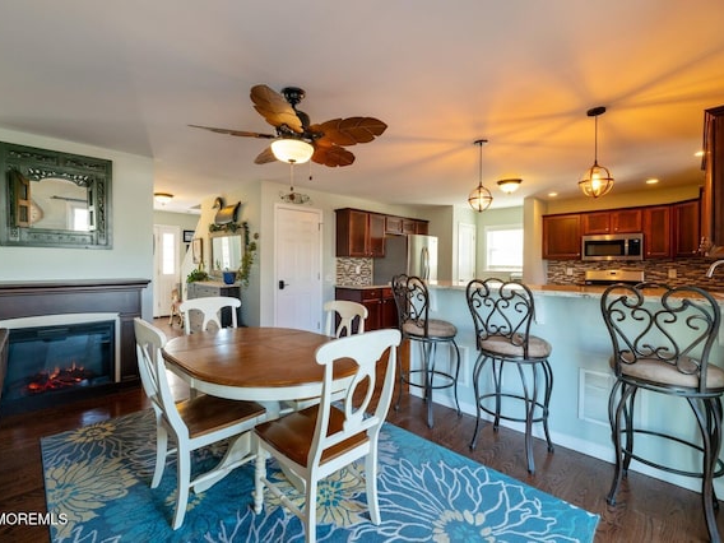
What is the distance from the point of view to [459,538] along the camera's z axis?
5.20 ft

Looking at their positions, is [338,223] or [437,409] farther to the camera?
[338,223]

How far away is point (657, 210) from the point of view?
518 centimetres

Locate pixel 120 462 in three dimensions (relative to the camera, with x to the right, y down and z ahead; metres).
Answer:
(-1.48, 1.16, 2.06)

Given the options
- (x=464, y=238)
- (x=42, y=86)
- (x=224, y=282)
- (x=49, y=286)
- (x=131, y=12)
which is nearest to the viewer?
(x=131, y=12)

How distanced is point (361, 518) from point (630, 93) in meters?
3.09

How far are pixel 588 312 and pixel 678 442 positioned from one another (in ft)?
2.71

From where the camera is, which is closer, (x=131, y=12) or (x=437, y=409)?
(x=131, y=12)

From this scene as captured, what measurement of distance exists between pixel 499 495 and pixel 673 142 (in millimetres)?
3593

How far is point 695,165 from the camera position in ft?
13.6

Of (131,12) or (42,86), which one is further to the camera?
(42,86)

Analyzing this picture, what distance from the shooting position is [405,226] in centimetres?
672

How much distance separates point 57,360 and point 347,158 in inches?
121

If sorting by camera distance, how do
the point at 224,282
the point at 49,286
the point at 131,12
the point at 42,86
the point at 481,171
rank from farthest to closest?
the point at 224,282 > the point at 481,171 > the point at 49,286 > the point at 42,86 > the point at 131,12

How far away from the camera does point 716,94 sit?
2.41 metres

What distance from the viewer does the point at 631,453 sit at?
76.2 inches

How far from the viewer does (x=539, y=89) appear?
2327mm

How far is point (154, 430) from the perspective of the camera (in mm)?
2463

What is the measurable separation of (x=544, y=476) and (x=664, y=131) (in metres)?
3.06

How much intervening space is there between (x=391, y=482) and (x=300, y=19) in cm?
246

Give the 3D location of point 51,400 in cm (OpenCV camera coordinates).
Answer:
(-265, 110, 286)

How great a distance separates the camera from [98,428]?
2472 millimetres

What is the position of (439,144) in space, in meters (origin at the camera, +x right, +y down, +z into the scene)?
(0.74, -1.23, 3.38)
